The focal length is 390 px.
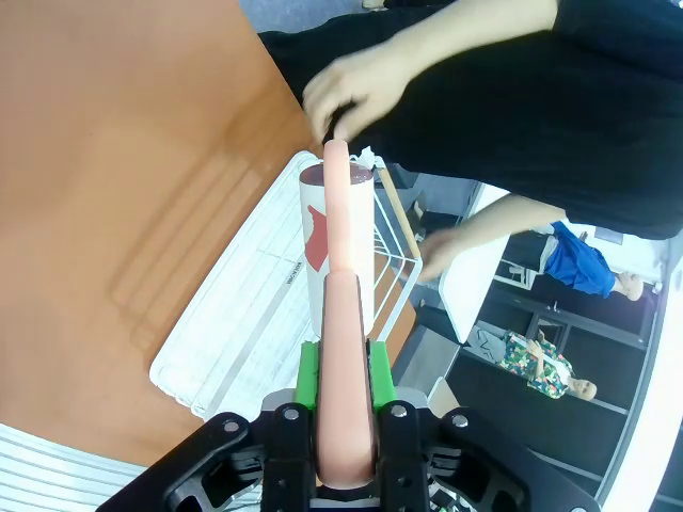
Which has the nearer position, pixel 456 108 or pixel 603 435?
pixel 456 108

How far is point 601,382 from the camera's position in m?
3.538

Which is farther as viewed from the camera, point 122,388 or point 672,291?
point 672,291

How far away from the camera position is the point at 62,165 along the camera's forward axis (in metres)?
0.318

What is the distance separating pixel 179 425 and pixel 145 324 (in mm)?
191

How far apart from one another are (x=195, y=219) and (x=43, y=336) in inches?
9.61

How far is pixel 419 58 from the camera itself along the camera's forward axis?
40.9 cm

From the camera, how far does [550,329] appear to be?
425.9 cm

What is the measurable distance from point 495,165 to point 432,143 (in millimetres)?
105

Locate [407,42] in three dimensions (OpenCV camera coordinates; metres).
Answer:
(0.079, -0.262, 0.405)

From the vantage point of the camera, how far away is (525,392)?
389.8 cm

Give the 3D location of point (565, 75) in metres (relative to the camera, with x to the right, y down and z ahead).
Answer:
(0.261, -0.218, 0.361)

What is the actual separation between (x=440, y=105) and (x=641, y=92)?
278 mm

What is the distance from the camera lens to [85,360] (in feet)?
1.275

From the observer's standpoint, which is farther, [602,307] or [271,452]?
[602,307]

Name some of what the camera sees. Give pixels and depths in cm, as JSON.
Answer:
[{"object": "table", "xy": [117, 160], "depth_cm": 36.9}, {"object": "pink handle", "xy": [339, 267], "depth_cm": 17.3}]

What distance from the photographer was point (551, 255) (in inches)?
87.00

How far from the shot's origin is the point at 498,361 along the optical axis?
2916mm
